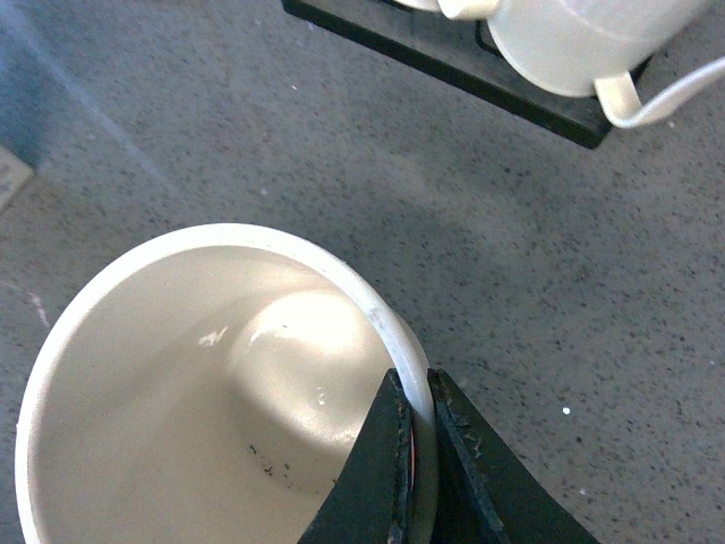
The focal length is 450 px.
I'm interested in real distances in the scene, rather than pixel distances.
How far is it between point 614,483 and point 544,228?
0.126m

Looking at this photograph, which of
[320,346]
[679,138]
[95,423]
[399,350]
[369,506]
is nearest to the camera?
[369,506]

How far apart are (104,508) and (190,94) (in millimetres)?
250

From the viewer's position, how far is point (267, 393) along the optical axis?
15.8 cm

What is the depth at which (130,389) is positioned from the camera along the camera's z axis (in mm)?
123

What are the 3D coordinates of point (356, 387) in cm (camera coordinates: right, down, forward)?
(-0.2, 3.7, 15.3)

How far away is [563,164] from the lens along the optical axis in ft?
0.823

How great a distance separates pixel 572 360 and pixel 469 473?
17.3 cm

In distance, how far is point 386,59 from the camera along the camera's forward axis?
0.282m

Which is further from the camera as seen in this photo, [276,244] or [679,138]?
[679,138]

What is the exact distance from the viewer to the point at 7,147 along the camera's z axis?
28.1cm

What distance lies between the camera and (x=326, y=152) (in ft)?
0.865

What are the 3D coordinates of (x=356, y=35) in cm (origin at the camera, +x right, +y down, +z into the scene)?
(-0.4, -15.4, 28.5)

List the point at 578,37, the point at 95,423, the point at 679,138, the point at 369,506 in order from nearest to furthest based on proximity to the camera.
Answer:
the point at 369,506, the point at 95,423, the point at 578,37, the point at 679,138

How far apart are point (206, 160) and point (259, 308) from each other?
15.3 centimetres

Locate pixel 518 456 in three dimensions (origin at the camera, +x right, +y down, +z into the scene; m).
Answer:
(0.072, 0.083, 0.208)

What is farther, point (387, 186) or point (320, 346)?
point (387, 186)

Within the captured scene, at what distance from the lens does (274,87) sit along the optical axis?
0.923ft

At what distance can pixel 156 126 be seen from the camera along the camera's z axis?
0.278 m

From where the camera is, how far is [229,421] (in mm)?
155

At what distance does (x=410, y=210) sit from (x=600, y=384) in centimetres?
12.9

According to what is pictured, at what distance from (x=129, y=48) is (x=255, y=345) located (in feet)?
0.846

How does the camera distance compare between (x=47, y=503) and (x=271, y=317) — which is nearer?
(x=47, y=503)
